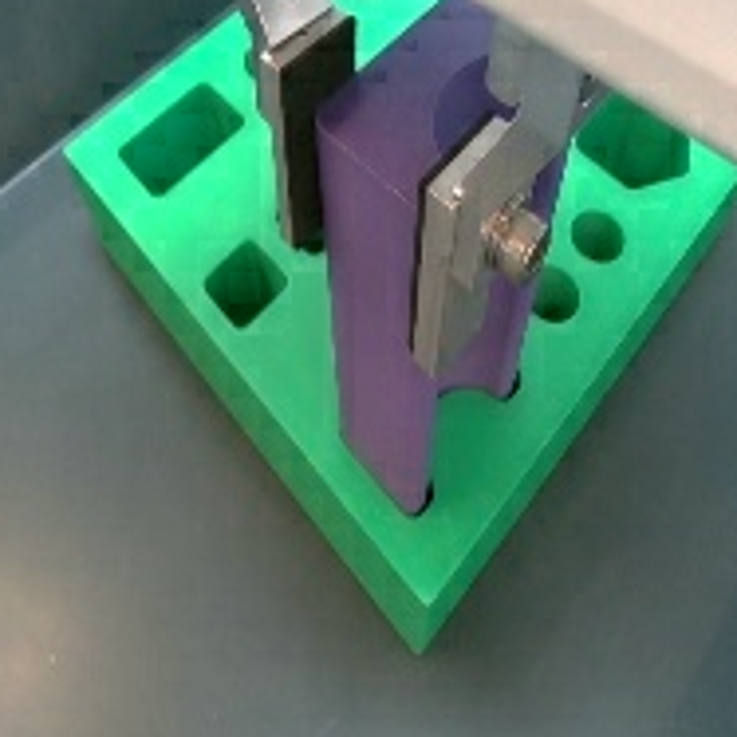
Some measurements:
Input: What's the distance from my viewpoint to the spot at (159, 522)?
Output: 258 millimeters
Input: Distance of the spot at (108, 490) from the lens?
Output: 264 millimeters
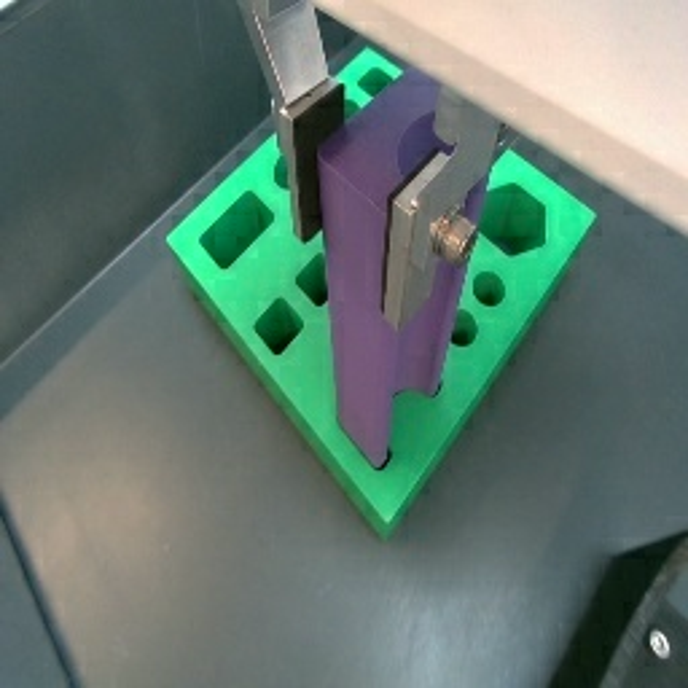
Input: What's the distance from my viewpoint to the spot at (288, 522)?
Output: 286 millimeters
Input: Distance of the spot at (603, 95) from the lens?
Output: 62 millimeters
